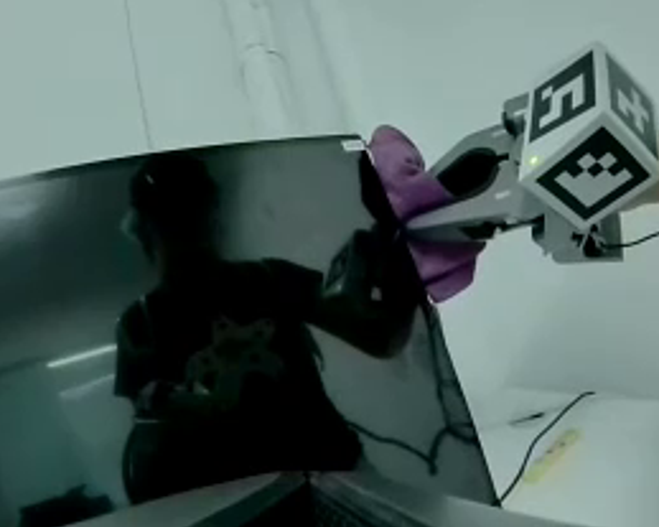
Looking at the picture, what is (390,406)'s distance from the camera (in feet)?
0.905

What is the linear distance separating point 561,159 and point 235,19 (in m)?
0.733

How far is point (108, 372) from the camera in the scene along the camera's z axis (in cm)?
20.8

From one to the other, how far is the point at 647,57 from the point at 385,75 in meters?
0.582

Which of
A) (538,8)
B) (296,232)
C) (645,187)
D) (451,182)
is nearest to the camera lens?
(645,187)

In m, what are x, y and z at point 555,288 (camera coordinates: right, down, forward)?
(0.446, 0.047, 0.696)

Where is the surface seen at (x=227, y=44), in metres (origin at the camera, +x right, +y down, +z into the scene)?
(-0.217, -0.479, 0.762)

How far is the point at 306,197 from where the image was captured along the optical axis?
30.7cm

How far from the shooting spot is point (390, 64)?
2.955 feet

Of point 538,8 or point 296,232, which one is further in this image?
point 538,8

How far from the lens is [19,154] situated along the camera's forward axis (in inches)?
20.82

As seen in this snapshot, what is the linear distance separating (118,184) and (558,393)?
2.736 feet

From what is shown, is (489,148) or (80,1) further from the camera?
(80,1)

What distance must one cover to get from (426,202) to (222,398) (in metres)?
0.222

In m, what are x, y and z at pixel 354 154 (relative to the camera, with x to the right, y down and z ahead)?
(0.023, -0.100, 0.344)

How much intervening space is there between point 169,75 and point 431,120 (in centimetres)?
57.3

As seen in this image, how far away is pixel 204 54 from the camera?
0.732 meters

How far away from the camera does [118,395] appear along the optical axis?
206 mm

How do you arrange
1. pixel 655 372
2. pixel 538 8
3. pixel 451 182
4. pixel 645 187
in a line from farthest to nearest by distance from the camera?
1. pixel 538 8
2. pixel 655 372
3. pixel 451 182
4. pixel 645 187

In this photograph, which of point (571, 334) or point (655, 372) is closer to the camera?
point (655, 372)

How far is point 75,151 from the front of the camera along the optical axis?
578mm

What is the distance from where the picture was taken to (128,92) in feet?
2.102

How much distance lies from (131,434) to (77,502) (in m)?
0.053
